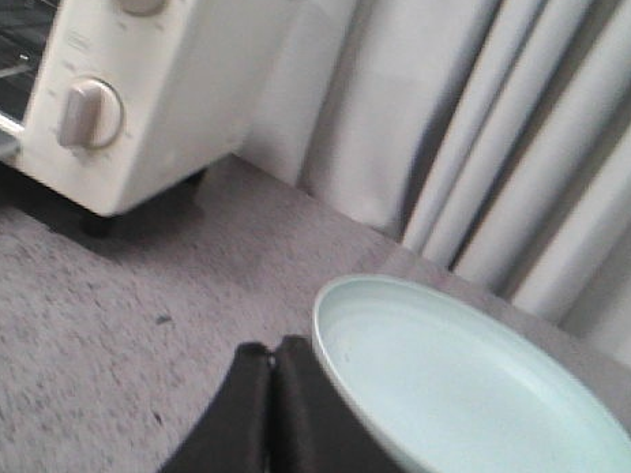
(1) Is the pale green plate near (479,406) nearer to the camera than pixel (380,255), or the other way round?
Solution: pale green plate near (479,406)
